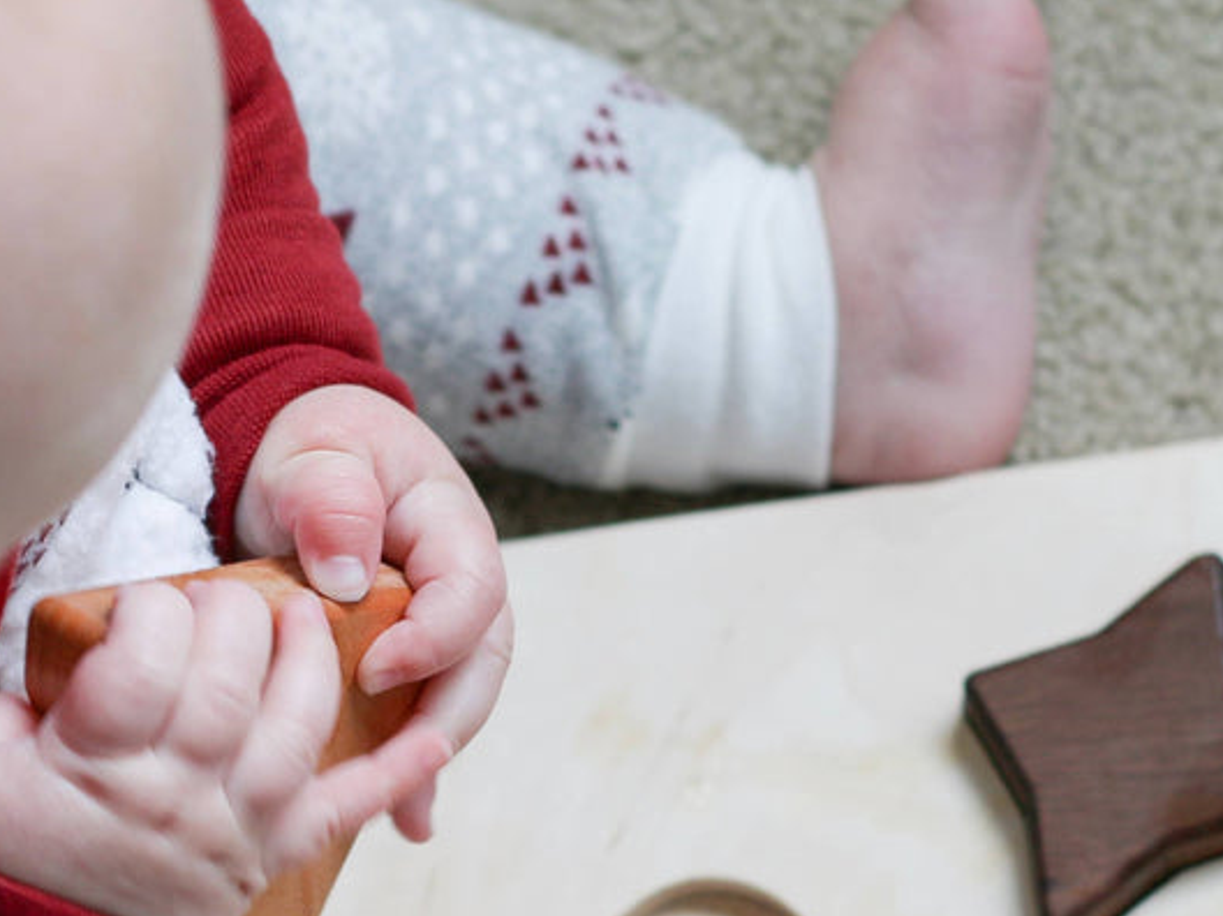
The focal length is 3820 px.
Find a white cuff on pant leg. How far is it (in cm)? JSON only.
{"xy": [736, 338], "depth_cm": 71.0}
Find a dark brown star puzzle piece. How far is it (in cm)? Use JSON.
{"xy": [1133, 755], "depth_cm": 65.0}
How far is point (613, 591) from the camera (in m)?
0.677
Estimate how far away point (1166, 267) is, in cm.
76.1
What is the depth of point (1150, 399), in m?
0.756
